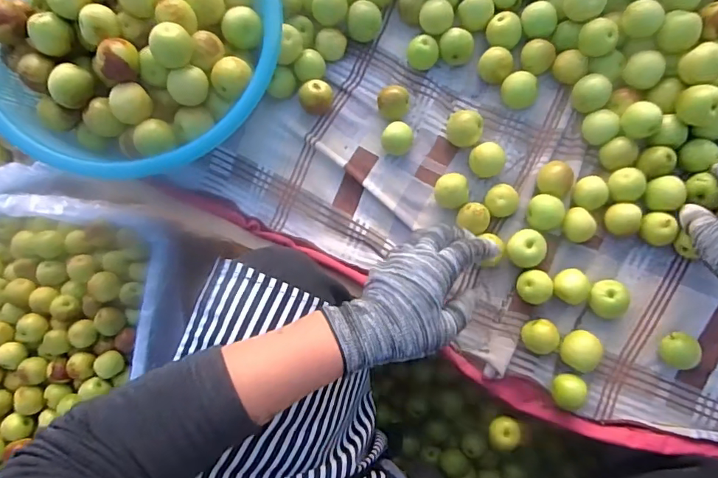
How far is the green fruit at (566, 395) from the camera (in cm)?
44.1
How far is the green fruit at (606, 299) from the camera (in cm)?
44.4
